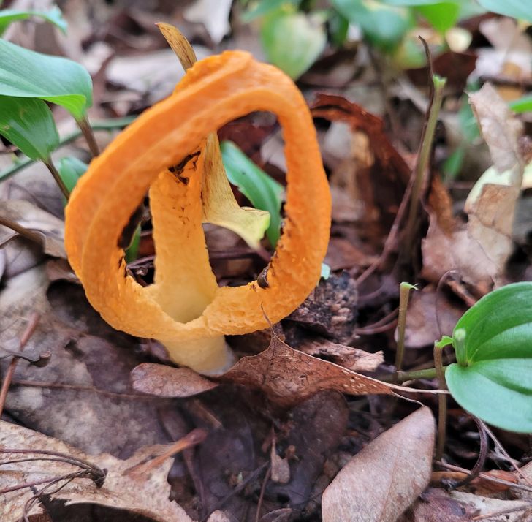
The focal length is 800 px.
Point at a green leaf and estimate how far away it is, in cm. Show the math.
Location: (254, 186)
Endpoints: (224, 141), (280, 235)
Span in the image = sqrt((280 - 224)^2 + (235 - 141)^2) = 109 px
Real span: about 3.0 cm
Depth = focal length * real span / span in the image = 800 * 3.0 / 109 = 22.0 cm
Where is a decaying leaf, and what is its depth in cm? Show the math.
Location: (481, 207)
Endpoints: (461, 276), (506, 105)
Span in the image = sqrt((506 - 461)^2 + (276 - 105)^2) = 177 px
Real span: about 5.0 cm
Depth = focal length * real span / span in the image = 800 * 5.0 / 177 = 22.6 cm
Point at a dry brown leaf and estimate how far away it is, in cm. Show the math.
Location: (266, 376)
Endpoints: (132, 378), (417, 391)
Span in the image = sqrt((417 - 132)^2 + (391 - 378)^2) = 285 px
Real span: about 6.7 cm
Depth = focal length * real span / span in the image = 800 * 6.7 / 285 = 18.8 cm
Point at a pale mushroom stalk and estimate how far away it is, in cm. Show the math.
Location: (183, 262)
Endpoints: (172, 167), (196, 369)
Span in the image = sqrt((196 - 172)^2 + (369 - 167)^2) = 203 px
Real span: about 4.7 cm
Depth = focal length * real span / span in the image = 800 * 4.7 / 203 = 18.5 cm
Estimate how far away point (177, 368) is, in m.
0.195
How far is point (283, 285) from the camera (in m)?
0.171
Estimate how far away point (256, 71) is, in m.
0.149
